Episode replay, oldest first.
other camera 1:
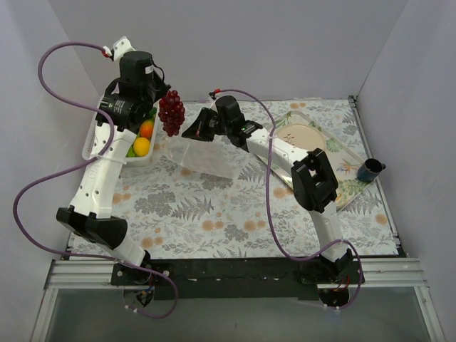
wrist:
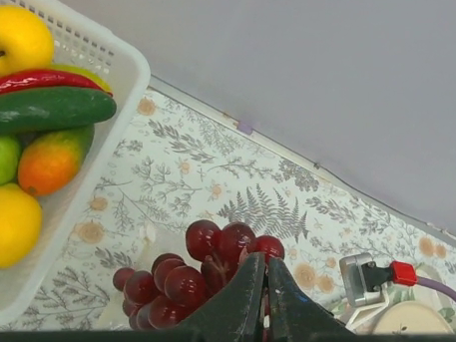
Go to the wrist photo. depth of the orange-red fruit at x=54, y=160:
421 mm
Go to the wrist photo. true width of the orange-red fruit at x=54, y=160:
55 mm
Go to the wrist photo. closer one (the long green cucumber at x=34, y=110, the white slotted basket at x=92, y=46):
The long green cucumber
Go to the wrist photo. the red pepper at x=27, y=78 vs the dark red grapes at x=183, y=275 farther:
The red pepper
